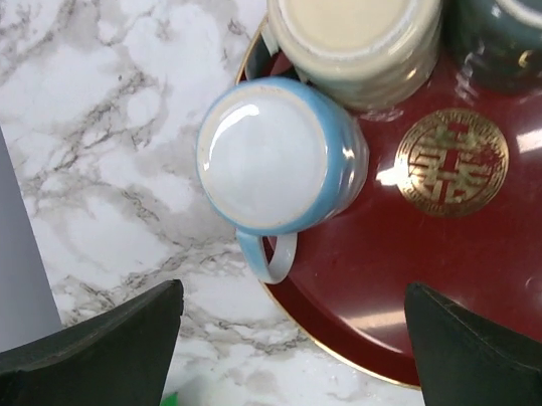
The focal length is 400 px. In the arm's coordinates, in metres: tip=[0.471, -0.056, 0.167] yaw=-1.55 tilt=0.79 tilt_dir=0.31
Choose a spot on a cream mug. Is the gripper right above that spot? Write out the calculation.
Cream mug: at (365, 48)
Where the gripper would land: (354, 241)
Offset right in the image: about 0.019 m
Offset up in the image: about 0.103 m
Image right, in the arm's axes = (cos(yaw), sin(yaw)) = (cos(-1.55), sin(-1.55)) = (0.021, -1.000)
Image up, in the arm's axes = (-sin(yaw), cos(yaw)) = (1.000, 0.021)
Move = offset right * image right + offset up * image up = 0.019 * (0.021, -1.000) + 0.103 * (1.000, 0.021) = (0.103, -0.017) m
Target = tip + move = (0.471, -0.056) + (0.103, -0.017) = (0.574, -0.073) m
Distance to move = sqrt(0.103^2 + (-0.017)^2) = 0.104 m
Lined up (within 0.02 m)? 0.104 >= 0.02, so no
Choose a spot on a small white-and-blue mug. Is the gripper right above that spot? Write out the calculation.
Small white-and-blue mug: at (283, 159)
Where the gripper would land: (354, 241)
Offset right in the image: about -0.021 m
Offset up in the image: about 0.052 m
Image right, in the arm's axes = (cos(yaw), sin(yaw)) = (cos(-1.55), sin(-1.55)) = (0.021, -1.000)
Image up, in the arm's axes = (-sin(yaw), cos(yaw)) = (1.000, 0.021)
Move = offset right * image right + offset up * image up = -0.021 * (0.021, -1.000) + 0.052 * (1.000, 0.021) = (0.052, 0.022) m
Target = tip + move = (0.471, -0.056) + (0.052, 0.022) = (0.523, -0.034) m
Distance to move = sqrt(0.052^2 + 0.022^2) = 0.056 m
Lined up (within 0.02 m)? 0.056 >= 0.02, so no
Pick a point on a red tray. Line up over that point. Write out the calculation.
Red tray: at (526, 247)
Where the gripper would land: (354, 241)
Offset right in the image: about 0.113 m
Offset up in the image: about 0.001 m
Image right, in the arm's axes = (cos(yaw), sin(yaw)) = (cos(-1.55), sin(-1.55)) = (0.021, -1.000)
Image up, in the arm's axes = (-sin(yaw), cos(yaw)) = (1.000, 0.021)
Move = offset right * image right + offset up * image up = 0.113 * (0.021, -1.000) + 0.001 * (1.000, 0.021) = (0.003, -0.113) m
Target = tip + move = (0.471, -0.056) + (0.003, -0.113) = (0.474, -0.169) m
Distance to move = sqrt(0.003^2 + (-0.113)^2) = 0.113 m
Lined up before moving (within 0.02 m)? 0.113 >= 0.02, so no
